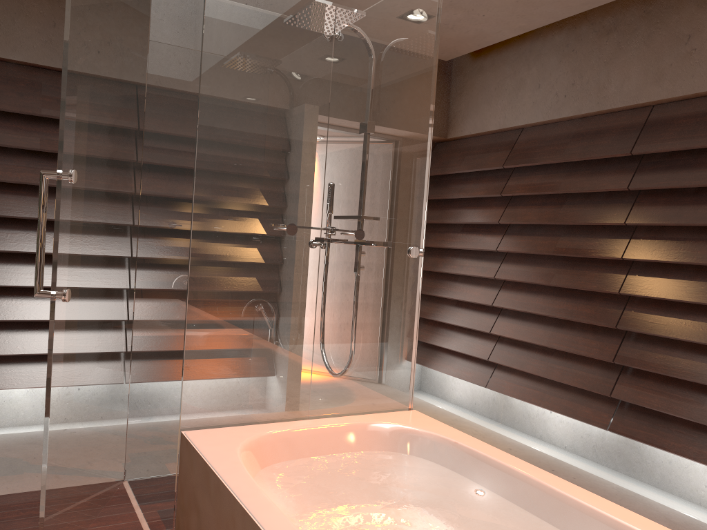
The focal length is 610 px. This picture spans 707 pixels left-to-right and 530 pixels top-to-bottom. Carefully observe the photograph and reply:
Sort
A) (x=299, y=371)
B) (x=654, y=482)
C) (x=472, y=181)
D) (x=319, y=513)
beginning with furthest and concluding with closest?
(x=472, y=181), (x=654, y=482), (x=299, y=371), (x=319, y=513)

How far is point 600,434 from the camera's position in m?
3.61

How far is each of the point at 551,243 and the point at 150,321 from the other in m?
2.42

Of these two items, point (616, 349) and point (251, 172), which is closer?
point (251, 172)

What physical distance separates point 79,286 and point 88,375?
1.17ft

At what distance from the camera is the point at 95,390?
2.25m

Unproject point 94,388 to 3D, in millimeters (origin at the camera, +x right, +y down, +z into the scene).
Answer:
(-946, 452, 2233)

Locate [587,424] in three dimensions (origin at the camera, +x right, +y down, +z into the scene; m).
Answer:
(1.34, 0.91, 3.49)

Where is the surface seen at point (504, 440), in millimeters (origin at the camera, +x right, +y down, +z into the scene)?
(911, 1062, 3699)

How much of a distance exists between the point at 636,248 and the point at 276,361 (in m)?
2.19

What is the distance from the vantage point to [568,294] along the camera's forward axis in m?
3.73

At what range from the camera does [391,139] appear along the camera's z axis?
7.41 feet

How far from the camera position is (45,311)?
11.3ft

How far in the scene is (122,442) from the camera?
2654 mm

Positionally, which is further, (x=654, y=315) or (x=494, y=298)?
(x=494, y=298)

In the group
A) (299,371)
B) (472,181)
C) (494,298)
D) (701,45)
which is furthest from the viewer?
(472,181)

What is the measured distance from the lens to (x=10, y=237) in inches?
132

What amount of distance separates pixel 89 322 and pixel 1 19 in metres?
2.16

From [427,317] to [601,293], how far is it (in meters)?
1.55

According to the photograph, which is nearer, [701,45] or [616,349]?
[701,45]

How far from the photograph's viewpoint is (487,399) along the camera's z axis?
4446 millimetres

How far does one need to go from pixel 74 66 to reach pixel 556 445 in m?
3.43

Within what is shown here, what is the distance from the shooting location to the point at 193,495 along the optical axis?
1.78m
